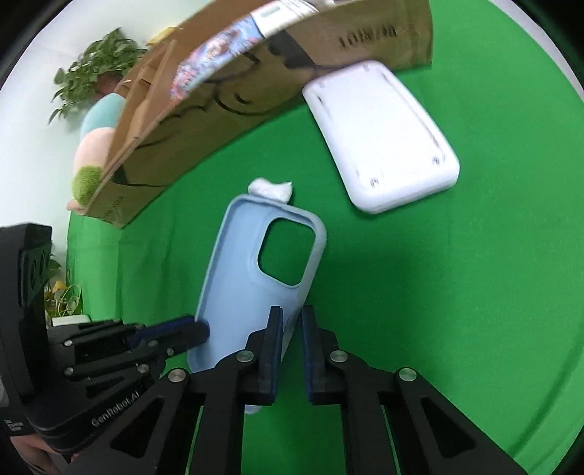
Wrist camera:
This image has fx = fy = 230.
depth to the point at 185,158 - 19.0 cm
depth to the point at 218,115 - 15.3 cm
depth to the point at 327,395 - 6.4 cm
